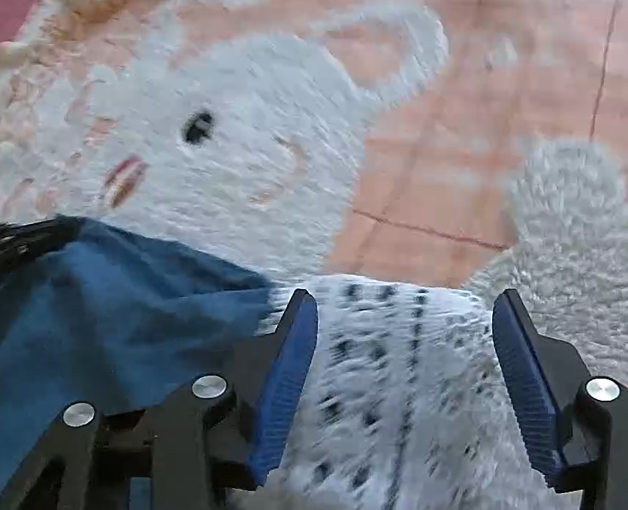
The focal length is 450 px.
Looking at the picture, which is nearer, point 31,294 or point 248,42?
point 31,294

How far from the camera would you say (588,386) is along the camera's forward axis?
7.2cm

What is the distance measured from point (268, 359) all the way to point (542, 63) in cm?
18.6

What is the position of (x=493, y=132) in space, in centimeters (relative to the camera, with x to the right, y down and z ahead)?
(7.7, -5.2, 17.9)

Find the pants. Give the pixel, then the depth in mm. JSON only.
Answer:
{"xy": [105, 312], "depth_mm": 213}

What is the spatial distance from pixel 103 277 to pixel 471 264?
0.188m

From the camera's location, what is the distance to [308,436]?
4.83 inches

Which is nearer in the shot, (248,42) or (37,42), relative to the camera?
(248,42)

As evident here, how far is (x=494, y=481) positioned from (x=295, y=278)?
112mm

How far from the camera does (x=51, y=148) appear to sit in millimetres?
400

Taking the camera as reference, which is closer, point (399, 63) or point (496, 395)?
point (496, 395)

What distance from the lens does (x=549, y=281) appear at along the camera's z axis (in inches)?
5.43

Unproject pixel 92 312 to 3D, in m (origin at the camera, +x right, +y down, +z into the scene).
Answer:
(-0.118, 0.033, 0.217)

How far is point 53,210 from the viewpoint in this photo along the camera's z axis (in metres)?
0.328

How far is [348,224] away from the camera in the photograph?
7.57 inches

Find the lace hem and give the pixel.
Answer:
(391, 386)

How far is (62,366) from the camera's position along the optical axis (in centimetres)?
21.3

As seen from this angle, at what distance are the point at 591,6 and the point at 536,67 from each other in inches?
2.38

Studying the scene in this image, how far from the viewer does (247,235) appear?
213mm
